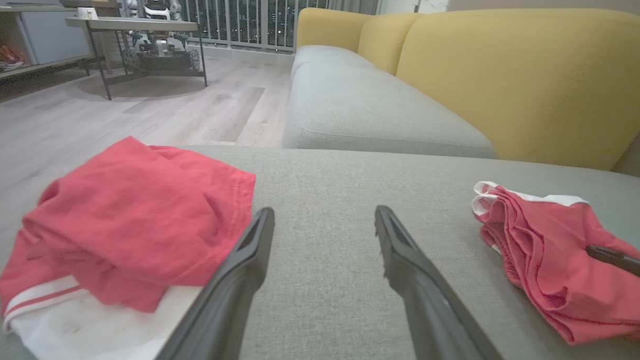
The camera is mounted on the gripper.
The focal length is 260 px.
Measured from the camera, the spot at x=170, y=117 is 1382 mm away.
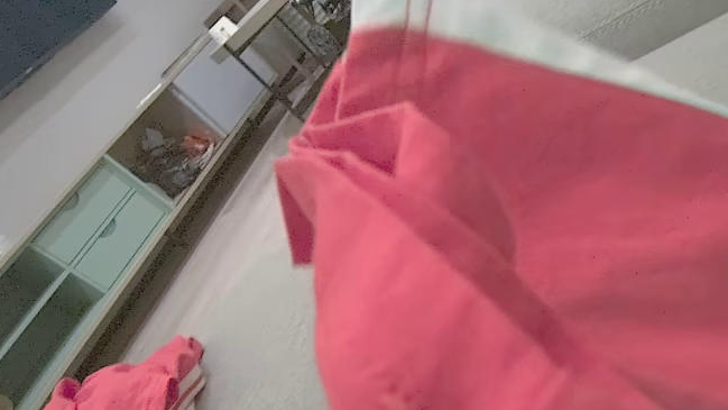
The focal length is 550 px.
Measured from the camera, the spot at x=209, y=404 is 402 mm away.
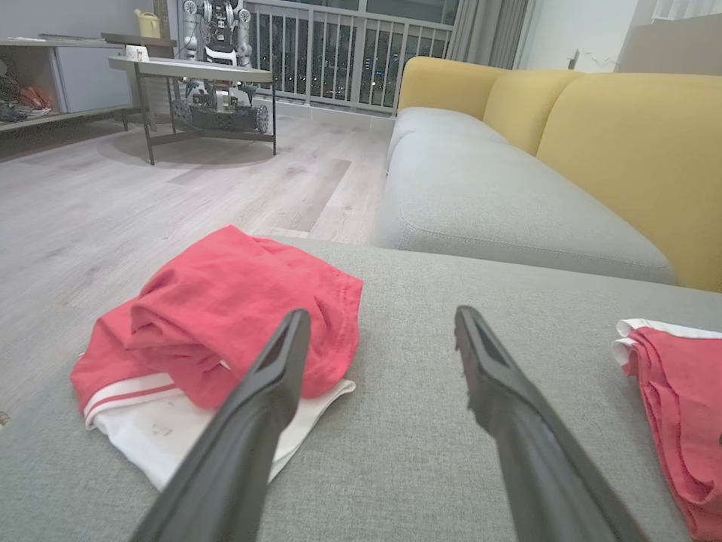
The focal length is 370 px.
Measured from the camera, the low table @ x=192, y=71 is 1610 mm away.
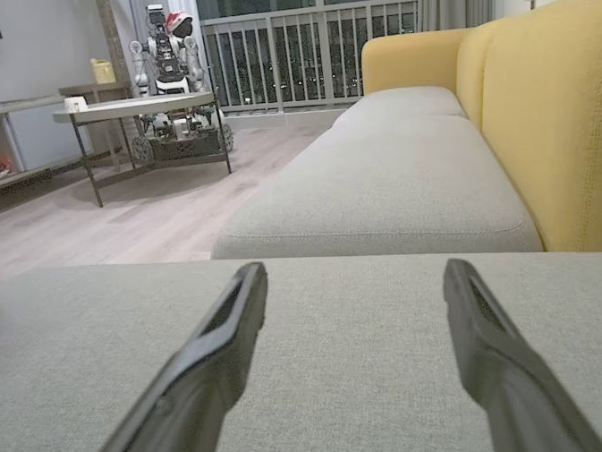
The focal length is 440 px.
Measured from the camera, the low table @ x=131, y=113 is 2033 mm away.
